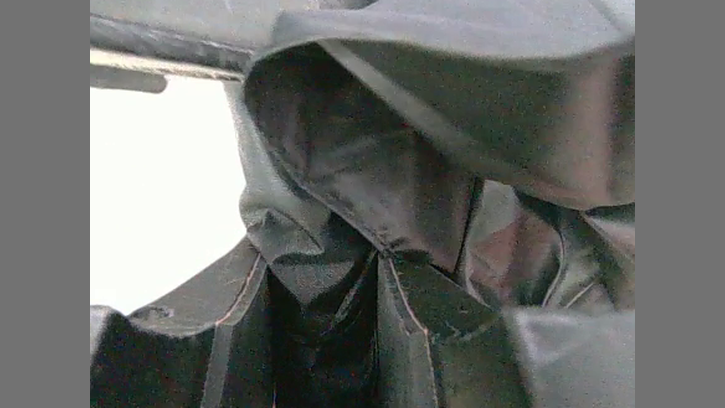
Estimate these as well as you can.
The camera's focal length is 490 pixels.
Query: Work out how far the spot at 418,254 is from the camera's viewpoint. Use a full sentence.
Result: The range from the camera to the spot at 418,254 is 0.112 meters.
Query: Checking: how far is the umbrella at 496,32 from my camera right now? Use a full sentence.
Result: The distance between the lens and the umbrella at 496,32 is 0.080 meters.
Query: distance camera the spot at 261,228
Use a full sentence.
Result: The spot at 261,228 is at a depth of 0.100 meters.
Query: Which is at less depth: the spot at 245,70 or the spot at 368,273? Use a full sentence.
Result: In this photo, of the spot at 245,70 and the spot at 368,273, the one closer to the camera is the spot at 245,70.
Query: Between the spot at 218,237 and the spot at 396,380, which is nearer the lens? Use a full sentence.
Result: Between the spot at 396,380 and the spot at 218,237, the lens is nearest to the spot at 396,380.
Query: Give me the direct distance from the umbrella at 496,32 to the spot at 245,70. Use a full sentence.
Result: Going straight from the umbrella at 496,32 to the spot at 245,70 covers 0.042 meters.
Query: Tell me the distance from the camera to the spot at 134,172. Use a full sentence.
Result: Measured from the camera, the spot at 134,172 is 0.168 meters away.
